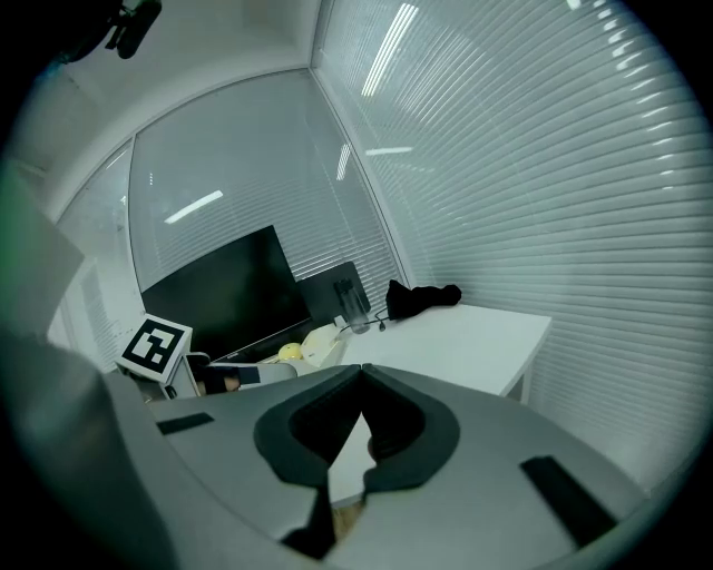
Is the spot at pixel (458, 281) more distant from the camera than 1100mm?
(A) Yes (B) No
(B) No
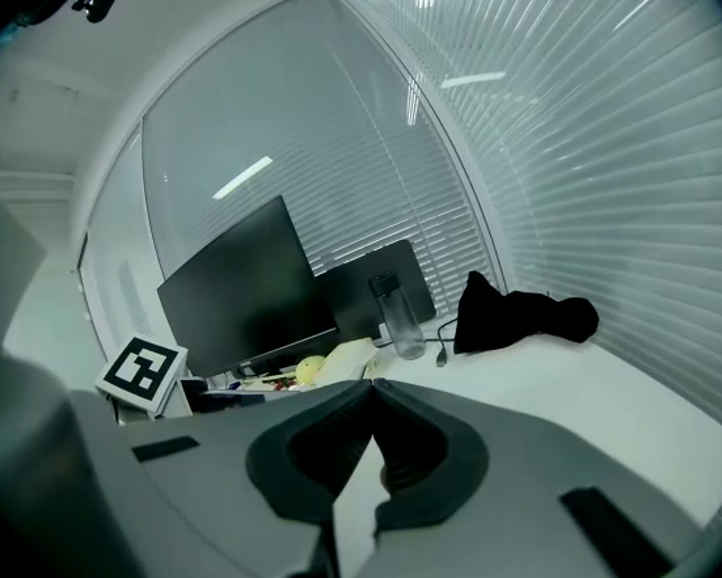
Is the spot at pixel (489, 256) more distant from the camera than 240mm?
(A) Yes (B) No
(A) Yes
